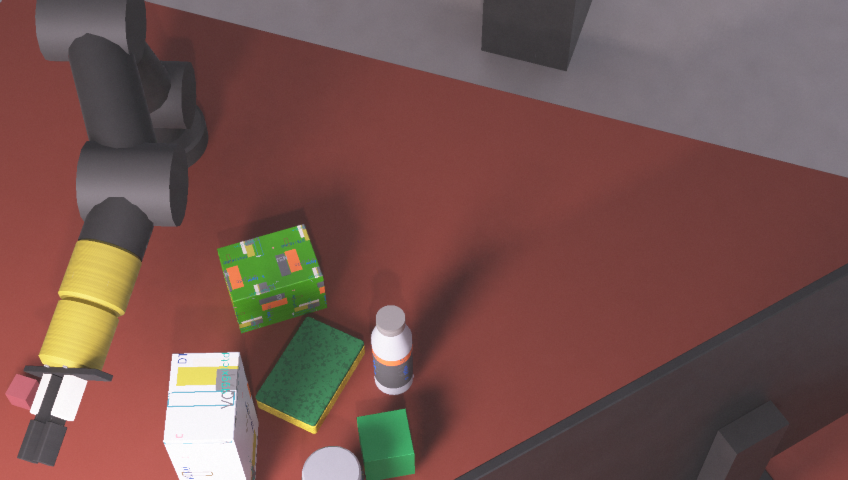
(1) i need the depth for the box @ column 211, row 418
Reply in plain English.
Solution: About 1.2 meters.
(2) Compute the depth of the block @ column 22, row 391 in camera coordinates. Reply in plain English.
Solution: The depth is 1.3 meters.
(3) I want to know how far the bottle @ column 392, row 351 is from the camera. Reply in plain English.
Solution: About 1.3 meters.
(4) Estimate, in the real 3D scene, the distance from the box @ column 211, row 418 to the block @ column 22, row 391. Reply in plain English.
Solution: Roughly 0.3 meters in a straight line.
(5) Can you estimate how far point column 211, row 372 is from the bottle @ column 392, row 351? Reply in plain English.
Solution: Best guess: 0.2 meters.
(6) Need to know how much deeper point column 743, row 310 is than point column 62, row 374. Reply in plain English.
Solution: Around 0.3 meters, I think.
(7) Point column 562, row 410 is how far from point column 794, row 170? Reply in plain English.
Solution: That's roughly 0.4 meters.
